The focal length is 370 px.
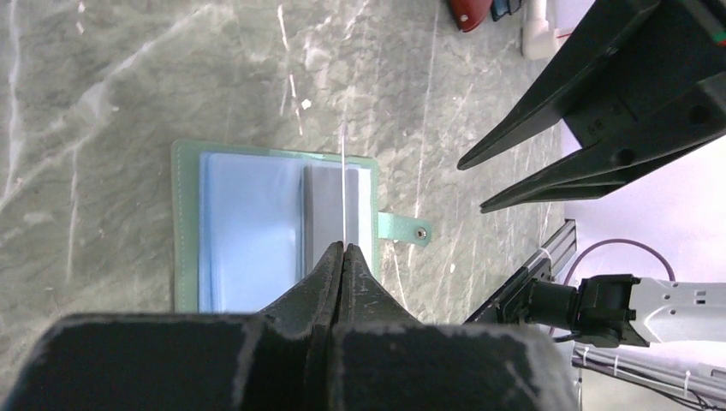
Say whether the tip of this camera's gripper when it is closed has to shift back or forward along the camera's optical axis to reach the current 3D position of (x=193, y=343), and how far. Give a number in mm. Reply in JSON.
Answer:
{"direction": "back", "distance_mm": 117}

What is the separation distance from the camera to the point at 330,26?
0.870ft

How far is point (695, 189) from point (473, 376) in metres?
0.80

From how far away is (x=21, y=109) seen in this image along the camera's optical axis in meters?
0.15

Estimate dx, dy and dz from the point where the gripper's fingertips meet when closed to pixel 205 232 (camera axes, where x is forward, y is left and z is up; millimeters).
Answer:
(51, 79, 4)

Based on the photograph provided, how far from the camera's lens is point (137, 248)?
18.0 cm

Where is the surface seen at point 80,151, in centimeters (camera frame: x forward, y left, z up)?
(16.2, 12.5, 2.5)

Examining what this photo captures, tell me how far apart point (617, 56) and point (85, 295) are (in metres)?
0.28

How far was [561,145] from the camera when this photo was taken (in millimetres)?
679

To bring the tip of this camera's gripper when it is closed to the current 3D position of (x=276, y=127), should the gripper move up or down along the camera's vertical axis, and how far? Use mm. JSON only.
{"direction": "up", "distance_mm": 69}

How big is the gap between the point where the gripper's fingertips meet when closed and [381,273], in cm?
17.1

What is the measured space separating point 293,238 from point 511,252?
385mm

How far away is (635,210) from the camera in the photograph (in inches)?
26.70

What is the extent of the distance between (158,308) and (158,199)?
0.183 ft

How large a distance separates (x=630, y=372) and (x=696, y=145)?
78.2 cm

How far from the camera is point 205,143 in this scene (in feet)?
0.66

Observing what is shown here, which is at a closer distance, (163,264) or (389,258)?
(163,264)

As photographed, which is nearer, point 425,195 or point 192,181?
point 192,181

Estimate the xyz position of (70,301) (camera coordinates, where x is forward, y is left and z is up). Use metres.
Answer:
(0.161, 0.129, -0.041)

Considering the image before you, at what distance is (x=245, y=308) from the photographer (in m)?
0.21

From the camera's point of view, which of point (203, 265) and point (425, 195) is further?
point (425, 195)

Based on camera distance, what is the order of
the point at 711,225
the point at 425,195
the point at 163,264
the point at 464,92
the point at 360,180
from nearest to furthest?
the point at 163,264
the point at 360,180
the point at 425,195
the point at 464,92
the point at 711,225

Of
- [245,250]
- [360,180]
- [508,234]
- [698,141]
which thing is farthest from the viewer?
[508,234]

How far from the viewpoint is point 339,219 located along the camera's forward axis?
0.27m

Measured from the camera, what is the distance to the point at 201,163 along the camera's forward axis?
198 millimetres

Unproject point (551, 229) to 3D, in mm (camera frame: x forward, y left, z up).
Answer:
(656, -338, -39)

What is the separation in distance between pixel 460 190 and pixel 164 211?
30.4 centimetres
